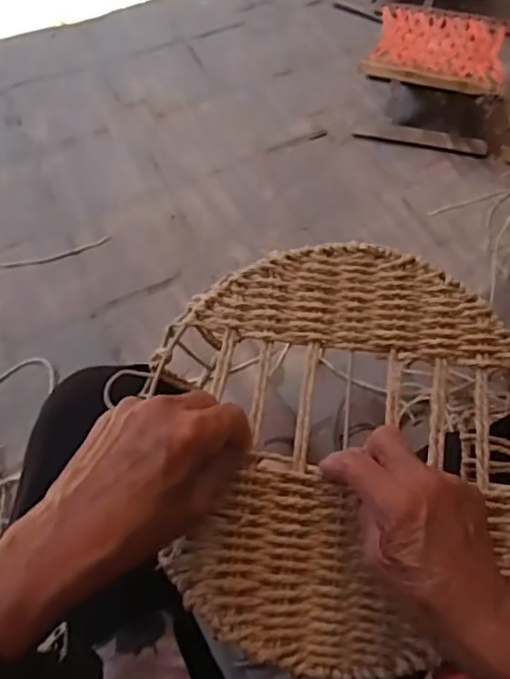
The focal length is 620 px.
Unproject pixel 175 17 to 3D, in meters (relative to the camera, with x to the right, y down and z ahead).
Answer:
(-0.189, -0.789, 1.471)

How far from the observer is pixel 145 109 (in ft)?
4.40

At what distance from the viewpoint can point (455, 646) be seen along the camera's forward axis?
1.078ft

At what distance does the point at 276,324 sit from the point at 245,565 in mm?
160

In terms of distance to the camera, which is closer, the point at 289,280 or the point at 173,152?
the point at 289,280

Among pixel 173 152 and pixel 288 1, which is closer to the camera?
pixel 173 152

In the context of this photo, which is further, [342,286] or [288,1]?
[288,1]

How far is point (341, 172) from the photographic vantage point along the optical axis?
126.7cm

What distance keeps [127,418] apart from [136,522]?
0.187ft

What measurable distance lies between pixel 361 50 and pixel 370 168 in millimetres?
339

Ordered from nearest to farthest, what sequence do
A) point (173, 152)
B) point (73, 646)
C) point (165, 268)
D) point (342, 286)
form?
point (73, 646)
point (342, 286)
point (165, 268)
point (173, 152)

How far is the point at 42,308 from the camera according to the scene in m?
1.10

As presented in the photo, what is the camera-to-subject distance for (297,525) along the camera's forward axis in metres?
0.42

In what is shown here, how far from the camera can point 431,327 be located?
44.6cm

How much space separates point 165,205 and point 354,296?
82.6 centimetres

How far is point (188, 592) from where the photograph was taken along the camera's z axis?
1.341ft

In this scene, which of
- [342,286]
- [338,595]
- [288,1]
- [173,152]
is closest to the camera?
[338,595]

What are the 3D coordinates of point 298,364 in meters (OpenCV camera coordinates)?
(0.076, 0.037, 1.015)

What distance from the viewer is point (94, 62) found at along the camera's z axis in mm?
1410

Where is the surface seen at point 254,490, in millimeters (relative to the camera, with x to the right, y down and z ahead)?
(2, 98, 424)

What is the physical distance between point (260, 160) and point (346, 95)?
0.896 feet

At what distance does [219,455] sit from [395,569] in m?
0.12

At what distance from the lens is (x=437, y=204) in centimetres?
119.7
